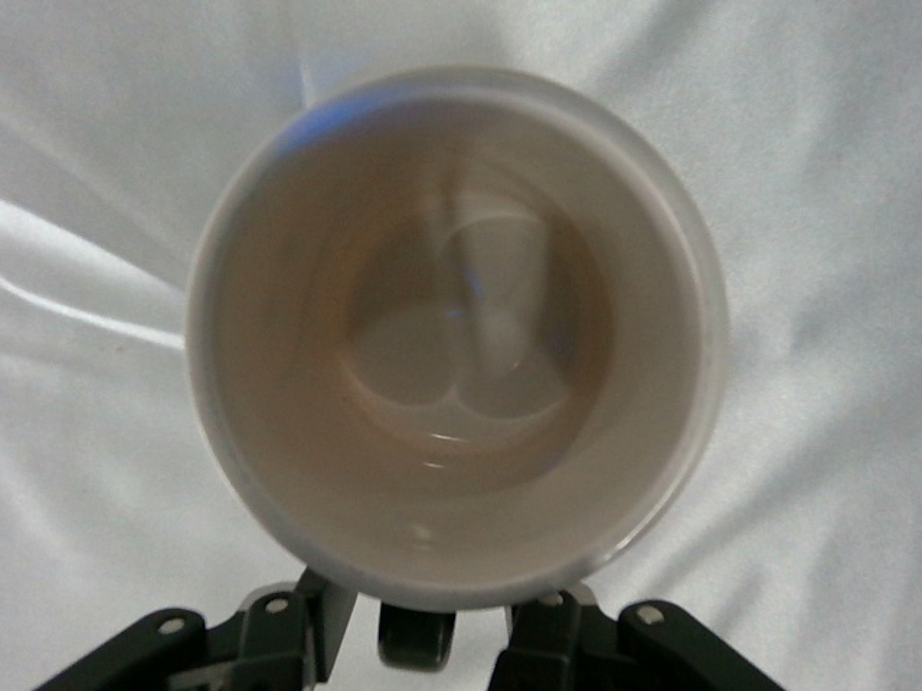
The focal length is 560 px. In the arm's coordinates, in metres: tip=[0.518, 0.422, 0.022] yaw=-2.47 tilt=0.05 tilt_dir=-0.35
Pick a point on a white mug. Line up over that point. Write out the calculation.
White mug: pixel (455, 330)
Going straight down, the gripper lands at: (427, 550)
Error right in the picture ≈ 0.009 m
Error up in the picture ≈ 0.064 m
Picture right, in the arm's axes = (cos(yaw), sin(yaw)) = (cos(-2.47), sin(-2.47)) = (-0.783, -0.622)
Picture up, in the arm's axes = (-sin(yaw), cos(yaw)) = (0.622, -0.783)
Move = error right × picture right + error up × picture up = 0.009 × (-0.783, -0.622) + 0.064 × (0.622, -0.783) = (0.033, -0.056) m
Target = tip + move = (0.518, 0.422) + (0.033, -0.056) = (0.551, 0.366) m
Distance to move = √(0.033² + (-0.056)²) = 0.065 m
Already lined up (within 0.02 m)? 0.065 ≥ 0.02, so no
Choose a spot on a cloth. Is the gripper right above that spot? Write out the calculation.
Cloth: pixel (780, 107)
Going straight down, the gripper lands at: (427, 550)
Error right in the picture ≈ 0.111 m
Error up in the picture ≈ 0.134 m
Picture right, in the arm's axes = (cos(yaw), sin(yaw)) = (cos(-2.47), sin(-2.47)) = (-0.783, -0.622)
Picture up, in the arm's axes = (-sin(yaw), cos(yaw)) = (0.622, -0.783)
Move = error right × picture right + error up × picture up = 0.111 × (-0.783, -0.622) + 0.134 × (0.622, -0.783) = (-0.004, -0.174) m
Target = tip + move = (0.518, 0.422) + (-0.004, -0.174) = (0.514, 0.248) m
Distance to move = √((-0.004)² + (-0.174)²) = 0.174 m
Lined up (within 0.02 m)? 0.174 ≥ 0.02, so no
